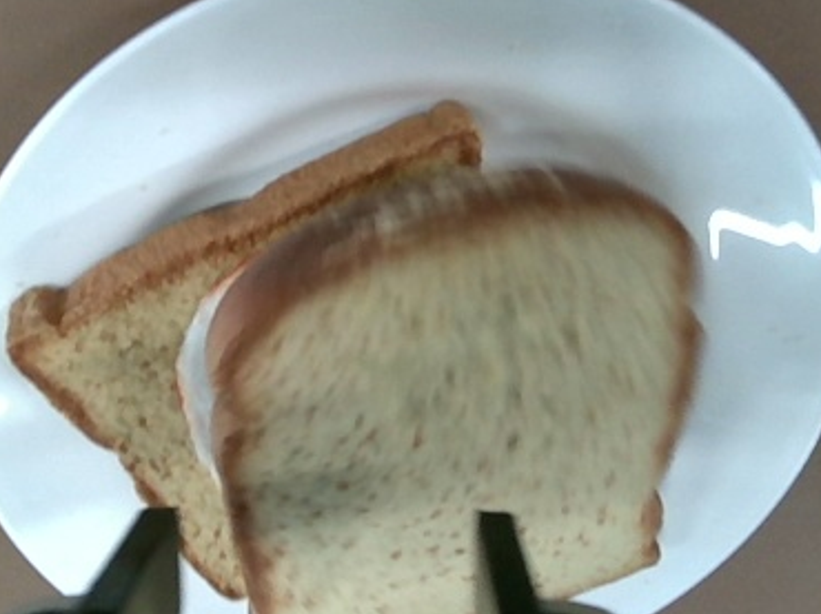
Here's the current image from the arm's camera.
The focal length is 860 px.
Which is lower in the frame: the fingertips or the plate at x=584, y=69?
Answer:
In the frame, the fingertips appear lower than the plate at x=584, y=69.
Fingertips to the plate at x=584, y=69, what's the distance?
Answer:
Looks like 0.114 metres.
